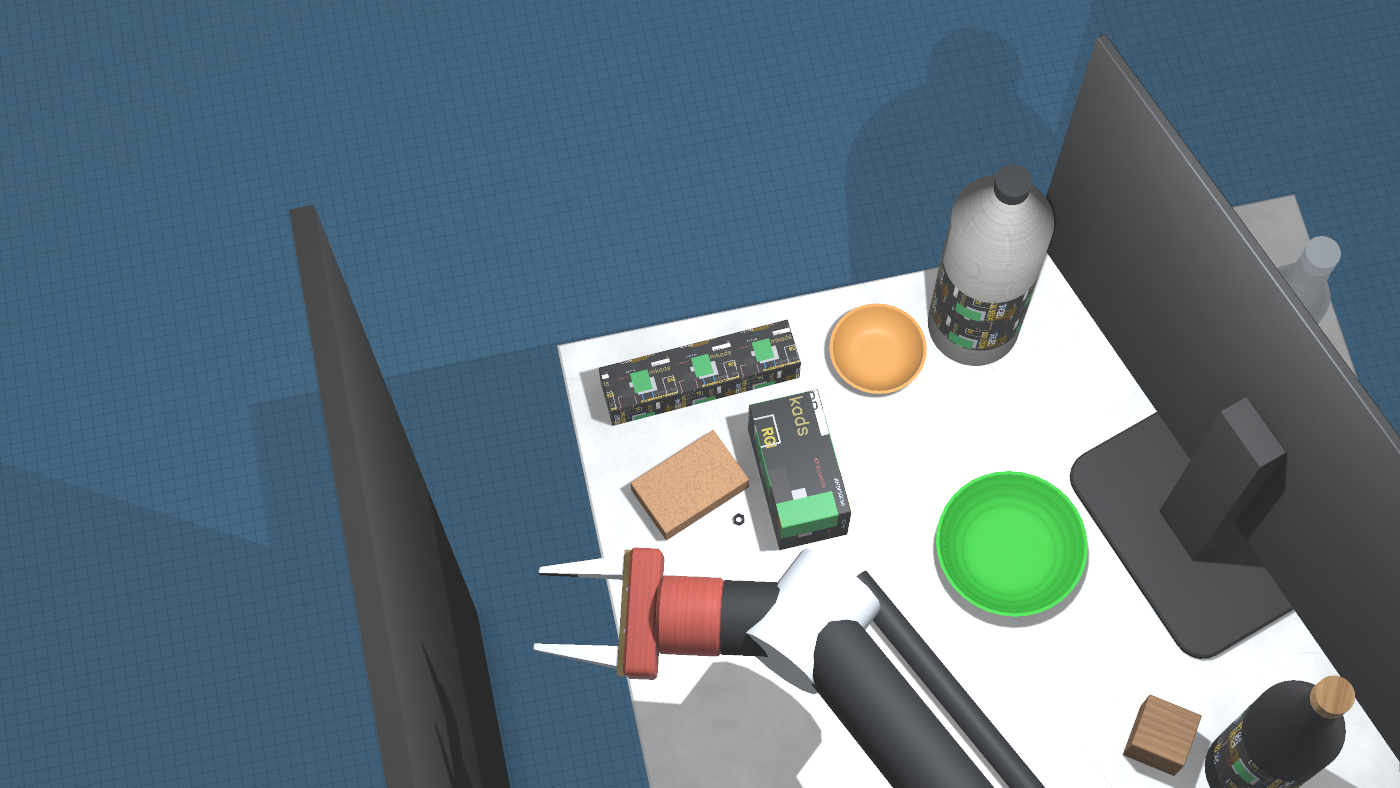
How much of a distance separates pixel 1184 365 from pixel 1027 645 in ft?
0.998

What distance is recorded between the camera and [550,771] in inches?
113.46

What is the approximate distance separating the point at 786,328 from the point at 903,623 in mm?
298

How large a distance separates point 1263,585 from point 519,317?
4.440 feet

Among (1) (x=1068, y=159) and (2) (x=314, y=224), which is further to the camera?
(1) (x=1068, y=159)

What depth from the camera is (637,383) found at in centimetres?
206.4

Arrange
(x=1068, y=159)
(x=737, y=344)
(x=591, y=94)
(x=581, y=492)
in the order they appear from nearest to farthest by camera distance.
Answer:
(x=1068, y=159)
(x=737, y=344)
(x=581, y=492)
(x=591, y=94)

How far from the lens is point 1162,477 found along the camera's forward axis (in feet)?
6.758

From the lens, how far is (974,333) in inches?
80.15

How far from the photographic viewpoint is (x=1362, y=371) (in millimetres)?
3065

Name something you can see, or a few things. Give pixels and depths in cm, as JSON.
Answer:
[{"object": "bottle", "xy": [1282, 736], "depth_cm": 176.8}, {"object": "bowl", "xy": [878, 348], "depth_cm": 211.3}]

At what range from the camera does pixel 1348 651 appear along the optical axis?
187.4 centimetres

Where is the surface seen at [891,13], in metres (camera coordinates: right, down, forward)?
(0.281, -0.559, 3.267)

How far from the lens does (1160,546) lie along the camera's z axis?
6.682 feet

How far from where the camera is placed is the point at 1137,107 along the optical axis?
67.63 inches

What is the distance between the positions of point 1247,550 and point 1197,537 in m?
0.073

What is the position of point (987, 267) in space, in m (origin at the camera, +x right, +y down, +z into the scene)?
(0.245, -0.108, 1.899)
